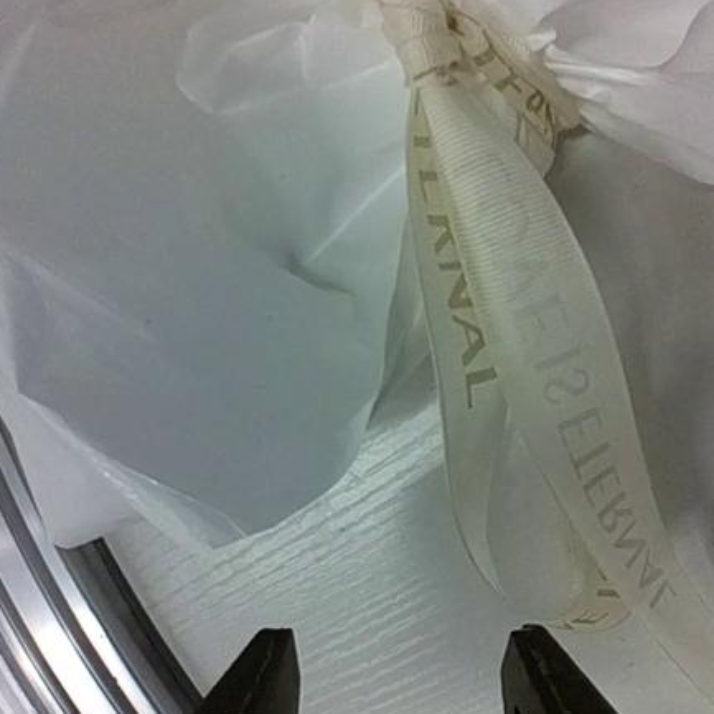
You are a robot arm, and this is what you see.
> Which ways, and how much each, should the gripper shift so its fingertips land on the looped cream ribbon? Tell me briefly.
Shift 2.1 cm to the right, 4.5 cm up and 3.1 cm forward.
